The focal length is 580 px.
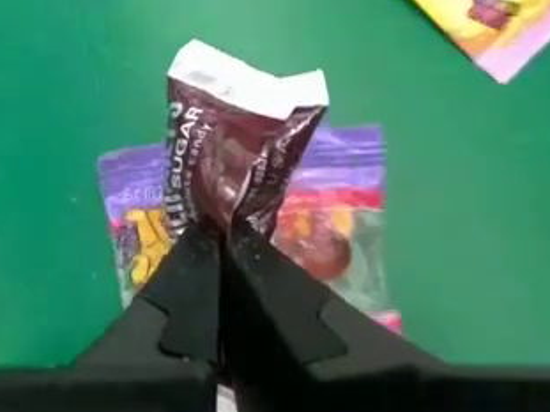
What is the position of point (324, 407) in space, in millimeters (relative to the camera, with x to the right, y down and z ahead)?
(5, 20, 61)

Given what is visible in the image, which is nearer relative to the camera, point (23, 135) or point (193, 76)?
point (193, 76)

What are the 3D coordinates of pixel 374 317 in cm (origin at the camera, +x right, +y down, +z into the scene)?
(2.4, 2.8, 15.9)

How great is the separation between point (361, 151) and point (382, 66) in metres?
0.025

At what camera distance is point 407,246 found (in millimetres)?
162

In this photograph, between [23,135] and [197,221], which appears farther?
[23,135]

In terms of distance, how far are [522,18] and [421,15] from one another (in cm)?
2.6

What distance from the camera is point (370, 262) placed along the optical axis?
0.160m

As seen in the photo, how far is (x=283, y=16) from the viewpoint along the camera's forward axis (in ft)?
0.543

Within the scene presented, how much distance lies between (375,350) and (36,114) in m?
0.125

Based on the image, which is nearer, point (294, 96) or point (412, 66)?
point (294, 96)

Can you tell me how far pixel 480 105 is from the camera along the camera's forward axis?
168 millimetres

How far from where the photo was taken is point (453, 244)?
0.163 metres

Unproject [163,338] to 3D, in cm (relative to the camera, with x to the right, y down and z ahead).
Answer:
(-1.2, 1.5, 6.4)

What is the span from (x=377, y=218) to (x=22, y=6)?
0.119 meters

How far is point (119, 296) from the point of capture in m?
0.152

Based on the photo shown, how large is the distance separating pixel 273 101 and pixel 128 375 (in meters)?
0.078

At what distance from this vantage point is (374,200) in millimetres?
162

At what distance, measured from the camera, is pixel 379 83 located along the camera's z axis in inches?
6.55

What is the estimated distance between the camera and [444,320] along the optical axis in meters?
0.161

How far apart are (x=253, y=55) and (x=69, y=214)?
0.068 metres
